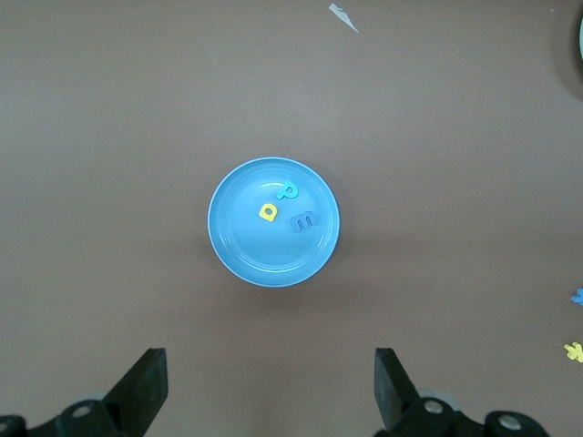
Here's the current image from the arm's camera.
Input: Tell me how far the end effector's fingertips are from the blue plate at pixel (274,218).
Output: 0.390 m
